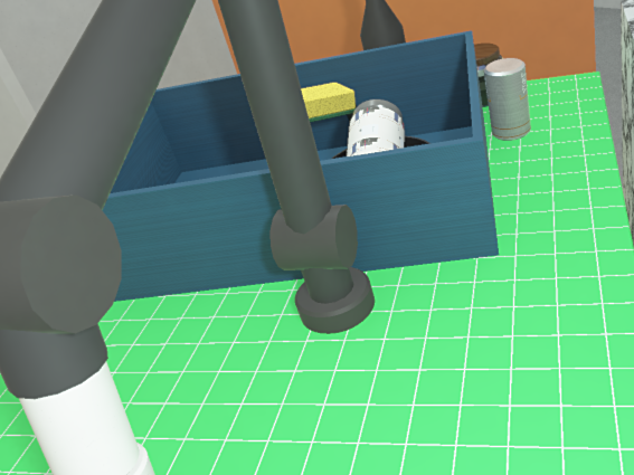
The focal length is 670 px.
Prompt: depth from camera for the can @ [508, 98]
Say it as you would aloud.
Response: Forty-two inches

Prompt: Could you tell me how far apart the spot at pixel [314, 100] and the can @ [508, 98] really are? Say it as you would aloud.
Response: Twelve inches

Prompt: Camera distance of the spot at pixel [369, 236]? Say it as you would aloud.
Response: Thirty-four inches

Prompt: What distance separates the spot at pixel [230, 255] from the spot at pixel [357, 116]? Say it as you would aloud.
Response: Ten inches

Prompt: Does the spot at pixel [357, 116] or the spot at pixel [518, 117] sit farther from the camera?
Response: The spot at pixel [518, 117]

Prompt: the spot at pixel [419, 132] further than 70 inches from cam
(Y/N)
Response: N

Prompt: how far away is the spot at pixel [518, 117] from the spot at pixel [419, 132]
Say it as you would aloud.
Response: Seven inches

